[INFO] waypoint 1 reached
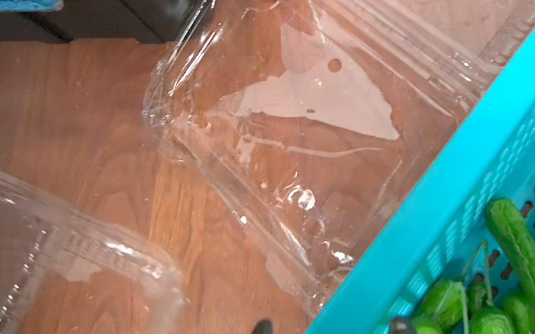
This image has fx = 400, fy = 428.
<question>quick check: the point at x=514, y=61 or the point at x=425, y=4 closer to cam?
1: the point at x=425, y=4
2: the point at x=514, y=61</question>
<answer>2</answer>
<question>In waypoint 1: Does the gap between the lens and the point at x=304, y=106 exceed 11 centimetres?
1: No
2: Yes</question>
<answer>2</answer>
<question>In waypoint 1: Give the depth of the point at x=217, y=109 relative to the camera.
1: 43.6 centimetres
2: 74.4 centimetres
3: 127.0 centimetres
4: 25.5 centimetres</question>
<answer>4</answer>
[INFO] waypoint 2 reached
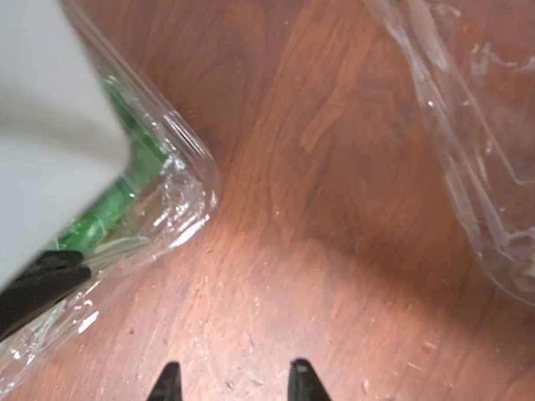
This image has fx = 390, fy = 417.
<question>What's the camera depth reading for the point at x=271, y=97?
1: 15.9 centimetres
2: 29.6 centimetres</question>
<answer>1</answer>
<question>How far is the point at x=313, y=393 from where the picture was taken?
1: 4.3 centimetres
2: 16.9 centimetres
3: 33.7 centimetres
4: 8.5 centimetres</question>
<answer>4</answer>
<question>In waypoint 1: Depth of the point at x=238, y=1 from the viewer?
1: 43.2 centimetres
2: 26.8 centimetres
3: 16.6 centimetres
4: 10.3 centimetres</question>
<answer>2</answer>
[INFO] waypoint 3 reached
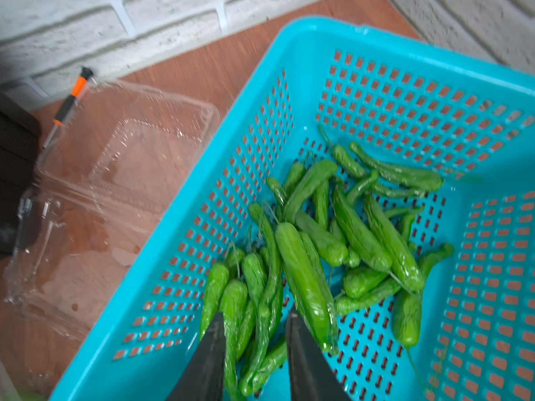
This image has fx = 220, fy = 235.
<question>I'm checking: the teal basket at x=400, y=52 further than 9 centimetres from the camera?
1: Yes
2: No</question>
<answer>1</answer>
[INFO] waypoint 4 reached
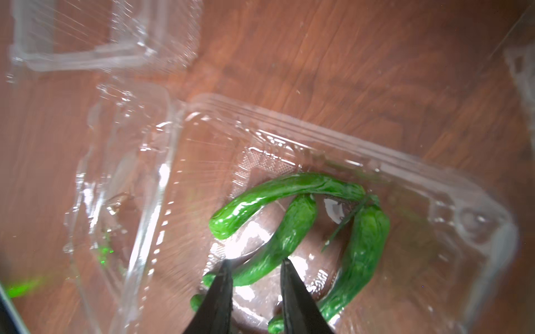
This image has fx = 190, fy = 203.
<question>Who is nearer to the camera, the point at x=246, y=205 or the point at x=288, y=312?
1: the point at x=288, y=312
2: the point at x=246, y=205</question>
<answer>1</answer>
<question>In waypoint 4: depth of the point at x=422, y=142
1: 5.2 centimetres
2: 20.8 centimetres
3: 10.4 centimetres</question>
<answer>3</answer>
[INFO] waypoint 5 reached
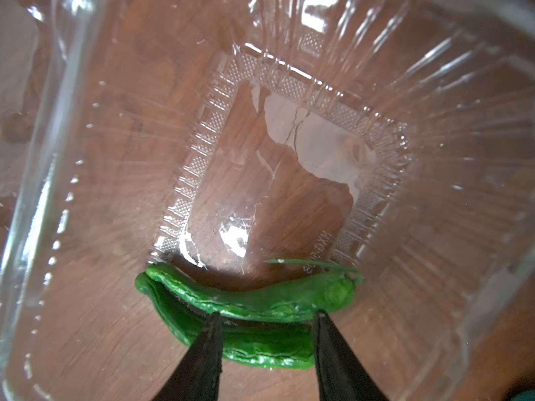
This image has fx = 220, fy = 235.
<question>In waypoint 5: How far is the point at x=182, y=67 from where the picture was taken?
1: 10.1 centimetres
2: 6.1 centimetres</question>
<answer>1</answer>
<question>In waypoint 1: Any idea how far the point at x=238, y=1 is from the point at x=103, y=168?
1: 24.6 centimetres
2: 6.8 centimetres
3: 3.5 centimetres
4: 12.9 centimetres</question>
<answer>4</answer>
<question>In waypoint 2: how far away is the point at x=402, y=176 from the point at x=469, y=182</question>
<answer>2.2 centimetres</answer>
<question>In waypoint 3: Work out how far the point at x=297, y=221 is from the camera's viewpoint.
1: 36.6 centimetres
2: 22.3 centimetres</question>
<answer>2</answer>
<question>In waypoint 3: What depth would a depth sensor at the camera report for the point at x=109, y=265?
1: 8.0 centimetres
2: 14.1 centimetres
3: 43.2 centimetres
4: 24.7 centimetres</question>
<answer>4</answer>
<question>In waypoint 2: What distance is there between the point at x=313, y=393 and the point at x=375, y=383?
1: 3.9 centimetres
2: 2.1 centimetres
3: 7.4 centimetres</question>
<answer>3</answer>
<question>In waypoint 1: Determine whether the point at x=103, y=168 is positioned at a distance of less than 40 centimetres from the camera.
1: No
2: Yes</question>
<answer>2</answer>
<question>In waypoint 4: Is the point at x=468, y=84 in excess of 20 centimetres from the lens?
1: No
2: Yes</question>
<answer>1</answer>
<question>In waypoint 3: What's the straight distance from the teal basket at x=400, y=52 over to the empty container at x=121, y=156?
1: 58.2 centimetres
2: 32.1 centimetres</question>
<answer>2</answer>
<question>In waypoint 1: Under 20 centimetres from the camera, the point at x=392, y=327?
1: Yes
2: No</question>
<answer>1</answer>
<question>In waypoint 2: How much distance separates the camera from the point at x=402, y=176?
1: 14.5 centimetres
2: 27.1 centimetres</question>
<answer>1</answer>
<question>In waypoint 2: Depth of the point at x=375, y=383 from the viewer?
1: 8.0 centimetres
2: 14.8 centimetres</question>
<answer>2</answer>
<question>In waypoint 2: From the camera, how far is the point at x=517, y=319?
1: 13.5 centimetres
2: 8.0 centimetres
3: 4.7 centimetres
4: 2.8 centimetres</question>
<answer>1</answer>
